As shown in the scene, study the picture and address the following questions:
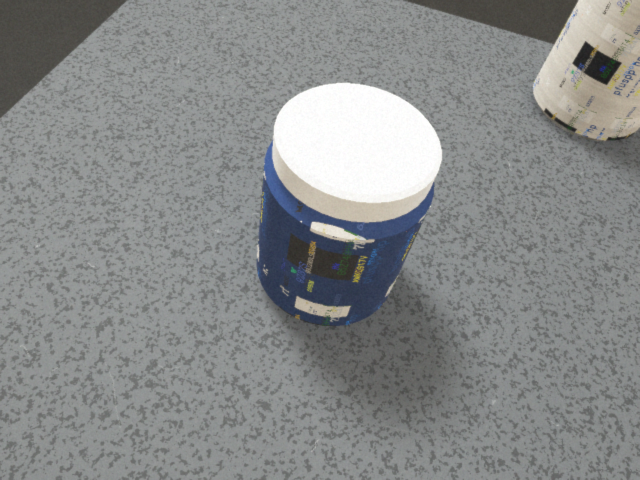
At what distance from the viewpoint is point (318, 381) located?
0.243m

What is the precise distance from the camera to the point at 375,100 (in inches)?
8.62

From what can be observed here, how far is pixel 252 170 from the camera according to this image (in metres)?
0.315

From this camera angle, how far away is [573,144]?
1.219ft

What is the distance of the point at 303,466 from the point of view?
0.722ft

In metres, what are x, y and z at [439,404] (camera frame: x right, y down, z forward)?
(0.054, 0.075, 0.244)

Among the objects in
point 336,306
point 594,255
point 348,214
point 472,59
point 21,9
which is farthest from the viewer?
point 21,9

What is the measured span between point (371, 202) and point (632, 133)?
28.0 cm

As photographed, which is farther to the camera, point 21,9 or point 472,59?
point 21,9

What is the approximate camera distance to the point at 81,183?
0.958ft

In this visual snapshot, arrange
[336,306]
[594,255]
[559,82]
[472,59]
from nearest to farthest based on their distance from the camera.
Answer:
[336,306] < [594,255] < [559,82] < [472,59]

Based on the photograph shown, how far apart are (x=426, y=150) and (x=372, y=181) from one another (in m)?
0.029

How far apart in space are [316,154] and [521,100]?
25.8 cm

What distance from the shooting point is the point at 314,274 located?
22.2cm

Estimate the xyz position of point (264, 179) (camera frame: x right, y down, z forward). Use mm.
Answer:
(-22, -24, 216)

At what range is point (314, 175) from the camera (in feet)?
0.620

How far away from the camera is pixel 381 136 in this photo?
0.206 meters

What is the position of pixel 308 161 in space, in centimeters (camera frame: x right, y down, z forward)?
(-0.4, -2.8, 19.3)

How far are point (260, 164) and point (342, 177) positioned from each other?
0.138 m

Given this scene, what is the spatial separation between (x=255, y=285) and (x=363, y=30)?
25.0 centimetres

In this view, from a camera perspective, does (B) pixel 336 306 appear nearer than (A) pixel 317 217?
No

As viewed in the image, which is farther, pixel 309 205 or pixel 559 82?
pixel 559 82

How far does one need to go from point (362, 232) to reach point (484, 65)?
0.276 metres
